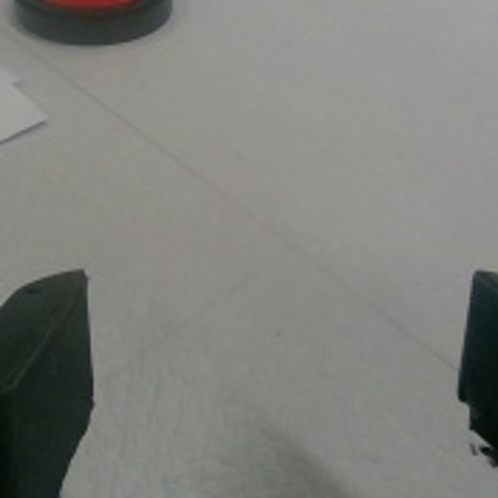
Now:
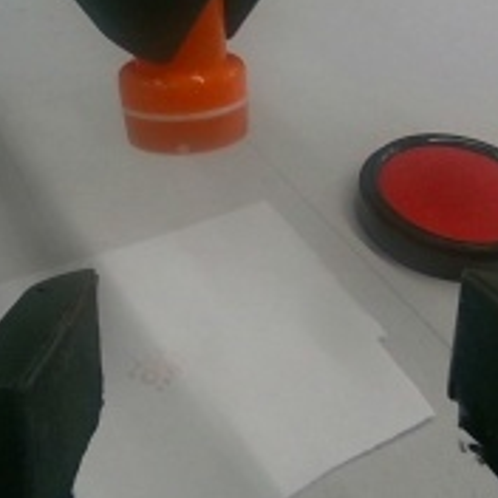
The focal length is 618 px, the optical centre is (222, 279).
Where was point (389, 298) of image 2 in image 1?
[31, 61]
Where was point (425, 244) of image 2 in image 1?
[56, 15]
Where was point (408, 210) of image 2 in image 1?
out of view
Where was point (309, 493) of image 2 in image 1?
out of view
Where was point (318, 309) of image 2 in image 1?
out of view
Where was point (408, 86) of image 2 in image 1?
out of view
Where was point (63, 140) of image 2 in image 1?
out of view
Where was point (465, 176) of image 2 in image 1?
out of view
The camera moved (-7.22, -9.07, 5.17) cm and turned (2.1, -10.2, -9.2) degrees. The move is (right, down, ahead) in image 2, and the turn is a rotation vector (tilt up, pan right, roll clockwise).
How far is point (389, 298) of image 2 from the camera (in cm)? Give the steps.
Match in image 1: (31, 61)
Lens distortion: small
Without the rotation = (31, 61) rotated by (-2.1, 10.2, 9.2) degrees = (181, 75)
Parallax in y = 75 - 298 = -223 px
Pixels from centre = 75 - 279 = -204 px
Depth = (focal length * move down - pixels from centre * move ahead) / parallax = (618 * (-9.07) - (-204) * 5.17) / (-223) = (-5605.26 - (-1054.68)) / (-223) = -4550.58 / (-223) = 20.4 cm
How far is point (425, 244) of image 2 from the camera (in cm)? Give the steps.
Match in image 1: (56, 15)
Lens distortion: small
Without the rotation = (56, 15) rotated by (-2.1, 10.2, 9.2) degrees = (211, 34)
Parallax in x = 211 - 425 = -214 px
Pixels from centre = 211 - 222 = -11 px
Depth = (focal length * move right - pixels from centre * move ahead) / parallax = (618 * (-7.22) - (-11) * 5.17) / (-214) = (-4461.96 - (-56.87)) / (-214) = -4405.09 / (-214) = 20.6 cm
